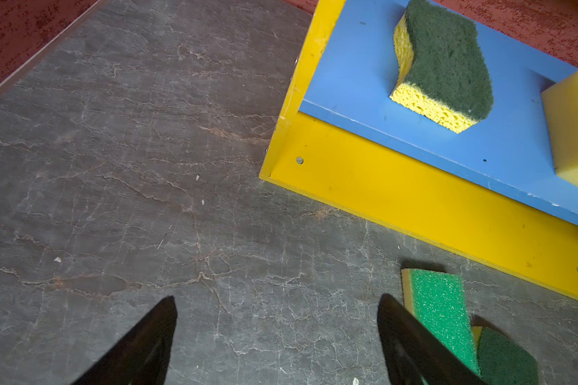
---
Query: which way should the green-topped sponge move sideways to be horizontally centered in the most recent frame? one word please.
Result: Left.
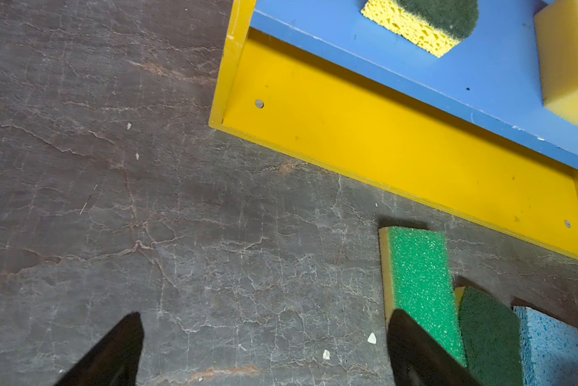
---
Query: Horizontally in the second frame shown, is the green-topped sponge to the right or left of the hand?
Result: Right.
